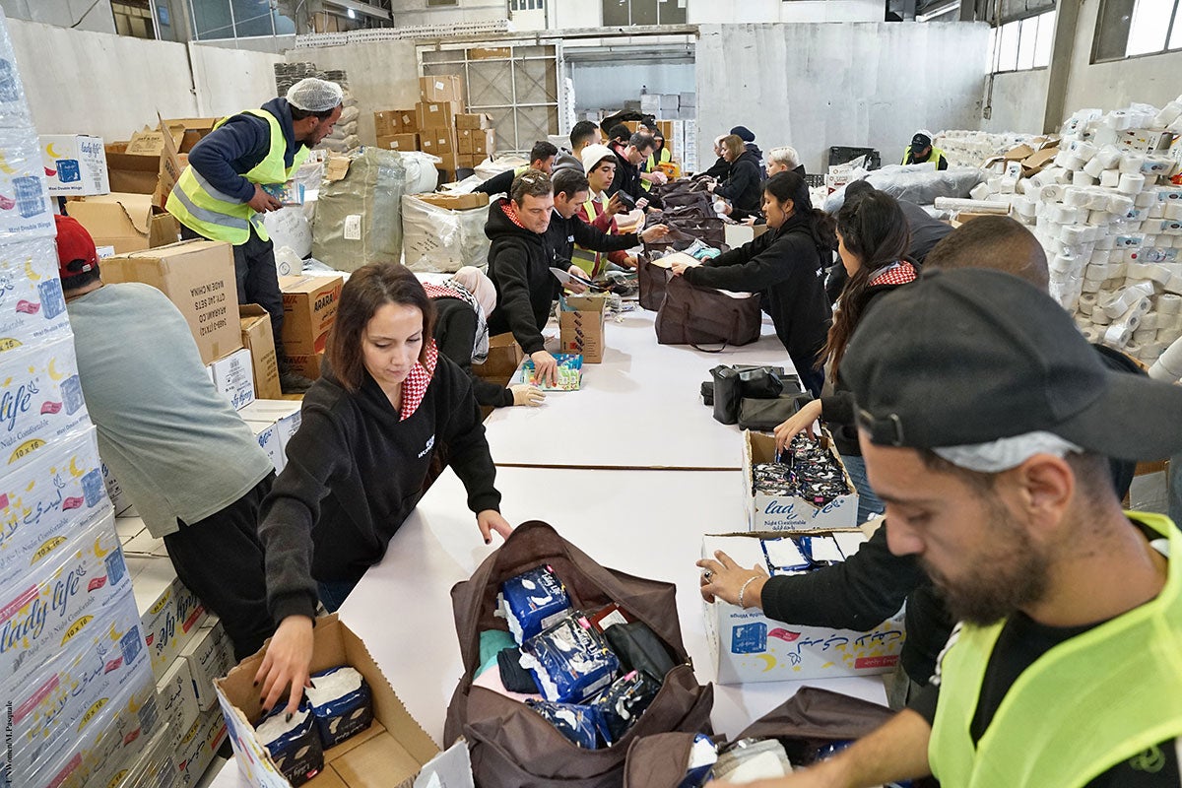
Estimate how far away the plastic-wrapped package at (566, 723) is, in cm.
108.3
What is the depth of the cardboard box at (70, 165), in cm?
337.3
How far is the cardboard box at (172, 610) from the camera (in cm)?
209.6
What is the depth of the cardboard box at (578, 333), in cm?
320.9
